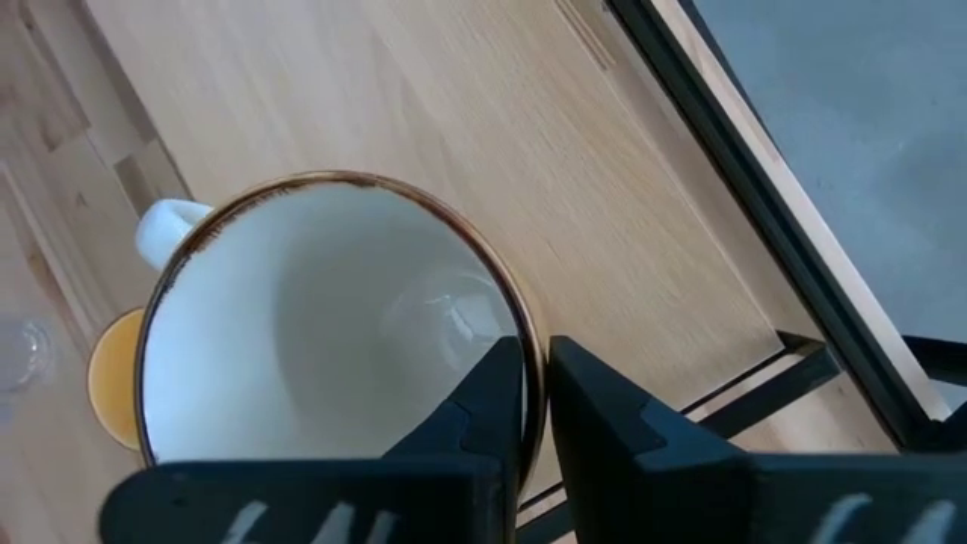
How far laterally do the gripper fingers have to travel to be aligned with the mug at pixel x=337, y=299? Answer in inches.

2.1 inches left.

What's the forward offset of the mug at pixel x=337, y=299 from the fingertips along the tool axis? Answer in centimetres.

3.0 centimetres.

